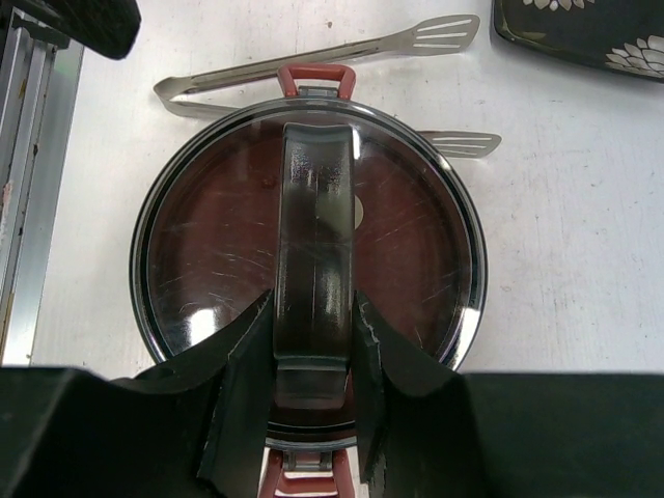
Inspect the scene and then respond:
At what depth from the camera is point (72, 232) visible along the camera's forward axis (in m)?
0.303

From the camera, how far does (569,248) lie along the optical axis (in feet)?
1.097

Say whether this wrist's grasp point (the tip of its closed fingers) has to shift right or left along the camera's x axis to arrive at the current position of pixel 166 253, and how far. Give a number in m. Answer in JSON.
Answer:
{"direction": "left", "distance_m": 0.059}

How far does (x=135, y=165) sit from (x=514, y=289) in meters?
0.316

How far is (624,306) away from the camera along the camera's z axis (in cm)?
32.6

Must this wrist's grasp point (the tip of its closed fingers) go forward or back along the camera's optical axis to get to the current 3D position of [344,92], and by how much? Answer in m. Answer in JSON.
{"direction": "forward", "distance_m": 0.036}

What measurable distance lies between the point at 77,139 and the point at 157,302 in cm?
24.1

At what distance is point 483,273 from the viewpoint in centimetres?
16.2

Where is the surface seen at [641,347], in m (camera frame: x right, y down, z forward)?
(0.246, 0.073, 0.320)

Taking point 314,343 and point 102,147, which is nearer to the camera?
point 314,343

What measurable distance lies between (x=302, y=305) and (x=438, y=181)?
0.281 feet

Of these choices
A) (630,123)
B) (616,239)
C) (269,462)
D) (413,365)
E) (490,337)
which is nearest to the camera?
(413,365)

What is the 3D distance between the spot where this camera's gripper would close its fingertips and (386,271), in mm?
35

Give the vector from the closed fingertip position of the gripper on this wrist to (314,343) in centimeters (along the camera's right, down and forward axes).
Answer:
(0.1, 1.0, -2.8)

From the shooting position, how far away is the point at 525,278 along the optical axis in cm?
32.5

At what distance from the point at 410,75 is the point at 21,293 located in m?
0.361

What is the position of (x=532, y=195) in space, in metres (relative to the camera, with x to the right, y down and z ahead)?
(0.170, -0.051, 0.343)

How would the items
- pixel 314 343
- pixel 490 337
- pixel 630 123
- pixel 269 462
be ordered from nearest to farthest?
pixel 314 343
pixel 269 462
pixel 490 337
pixel 630 123

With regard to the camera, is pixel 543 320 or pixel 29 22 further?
pixel 29 22

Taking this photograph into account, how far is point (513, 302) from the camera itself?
12.59 inches

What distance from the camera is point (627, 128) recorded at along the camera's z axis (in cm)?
36.7

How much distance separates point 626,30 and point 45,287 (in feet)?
1.802

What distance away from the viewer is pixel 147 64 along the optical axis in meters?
0.341

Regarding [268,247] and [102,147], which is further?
[102,147]

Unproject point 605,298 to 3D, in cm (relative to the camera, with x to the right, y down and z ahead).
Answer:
(22.2, 3.5, 32.7)

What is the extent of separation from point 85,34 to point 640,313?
1.307ft

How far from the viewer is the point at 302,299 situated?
0.404ft
